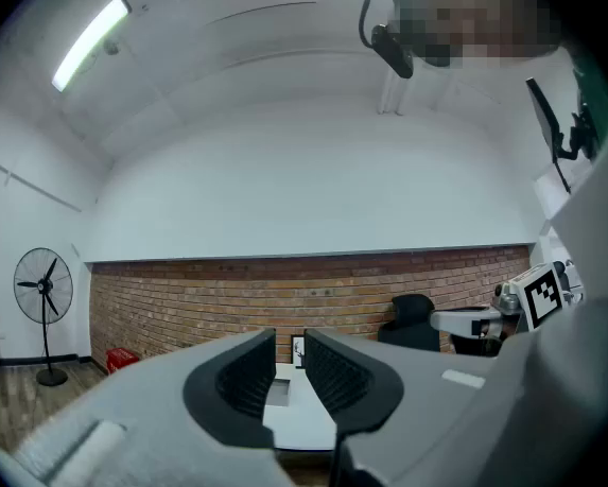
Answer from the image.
The estimated depth of the spot at pixel 371,187 from the camera is 101.0 centimeters.
The distance between the lens and the spot at pixel 419,164 is 106.2 centimeters.
Out of the spot at pixel 402,320 and the spot at pixel 203,230, closest to the camera is the spot at pixel 402,320.
